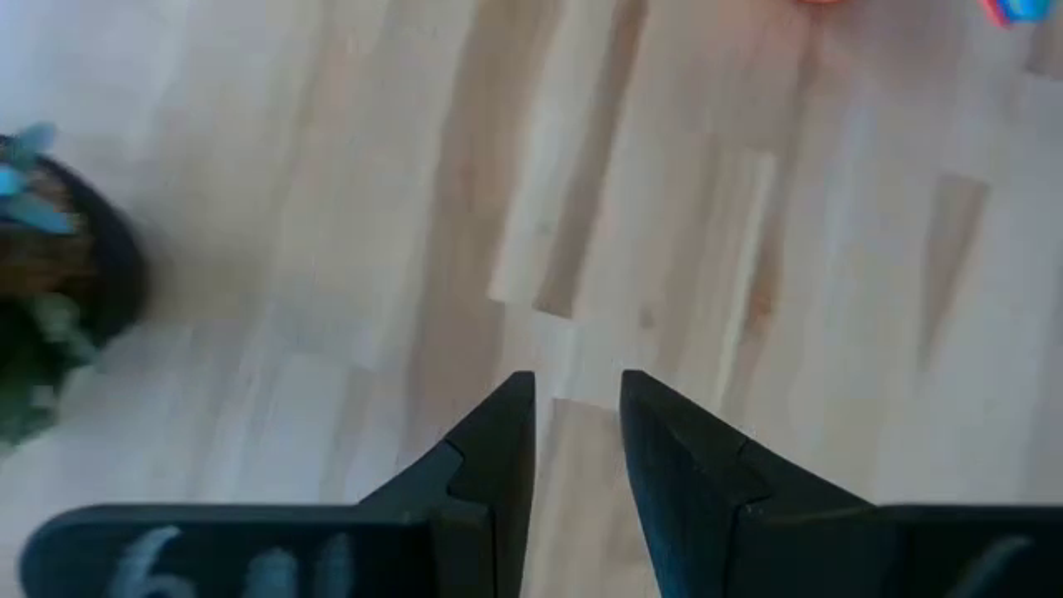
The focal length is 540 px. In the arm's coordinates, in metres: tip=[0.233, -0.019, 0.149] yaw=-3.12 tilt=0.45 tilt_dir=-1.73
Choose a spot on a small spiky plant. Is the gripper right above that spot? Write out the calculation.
Small spiky plant: pixel (45, 240)
Going straight down, the gripper lands at: (530, 372)
Gap right in the picture ≈ -0.168 m
Gap up in the picture ≈ 0.048 m
Picture right, in the arm's axes = (cos(yaw), sin(yaw)) = (cos(-3.12), sin(-3.12)) = (-1.000, -0.022)
Picture up, in the arm's axes = (-sin(yaw), cos(yaw)) = (0.022, -1.000)
Move = gap right * picture right + gap up * picture up = -0.168 * (-1.000, -0.022) + 0.048 * (0.022, -1.000) = (0.169, -0.044) m
Target = tip + move = (0.233, -0.019) + (0.169, -0.044) = (0.402, -0.063) m
Length of the move = sqrt(0.169^2 + (-0.044)^2) = 0.175 m
Lined up (within 0.02 m)? 0.175 >= 0.02, so no
